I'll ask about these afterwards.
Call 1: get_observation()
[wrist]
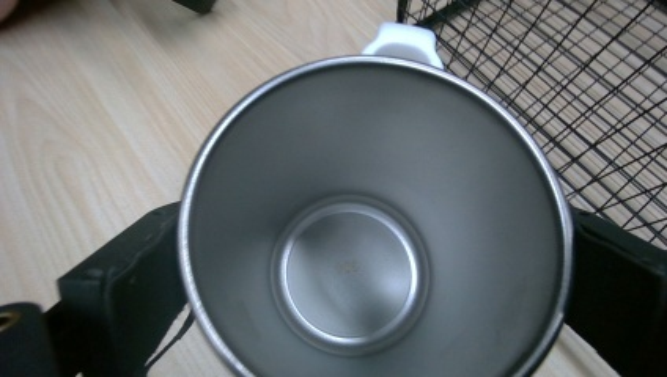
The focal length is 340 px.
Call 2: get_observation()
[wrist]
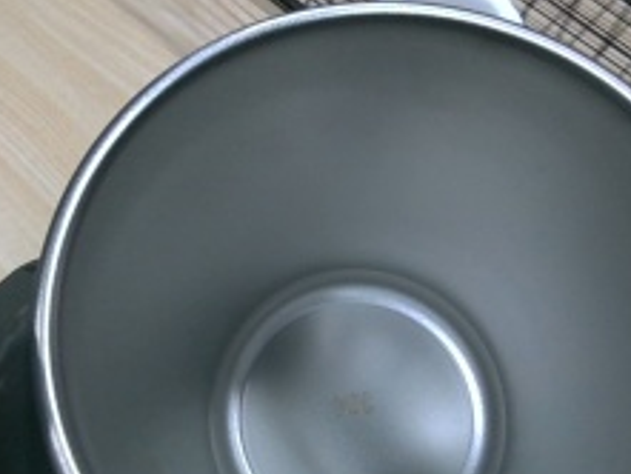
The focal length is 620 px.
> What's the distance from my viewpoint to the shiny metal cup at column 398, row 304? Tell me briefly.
4.4 in, roughly.
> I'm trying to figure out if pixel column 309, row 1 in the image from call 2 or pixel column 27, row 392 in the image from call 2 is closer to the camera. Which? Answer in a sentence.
Pixel column 27, row 392 in the image from call 2 is in front.
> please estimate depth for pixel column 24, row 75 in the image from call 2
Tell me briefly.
Around 10.5 in.
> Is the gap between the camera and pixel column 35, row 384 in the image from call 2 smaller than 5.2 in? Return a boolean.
true
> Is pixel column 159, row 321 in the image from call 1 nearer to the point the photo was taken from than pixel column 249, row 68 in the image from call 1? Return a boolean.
true
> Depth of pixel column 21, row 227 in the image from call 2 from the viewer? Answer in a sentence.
Its depth is about 9.3 in.
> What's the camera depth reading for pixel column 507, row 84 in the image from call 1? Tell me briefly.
About 8.4 in.
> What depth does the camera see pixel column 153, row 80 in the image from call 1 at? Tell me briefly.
Approximately 8.3 in.
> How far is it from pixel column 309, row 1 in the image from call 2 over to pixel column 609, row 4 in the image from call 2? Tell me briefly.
5.6 in or so.
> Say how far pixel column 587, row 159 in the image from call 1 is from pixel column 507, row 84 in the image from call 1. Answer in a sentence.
My estimate is 2.5 in.
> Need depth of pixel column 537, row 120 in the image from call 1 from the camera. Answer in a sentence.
Its depth is about 8.0 in.
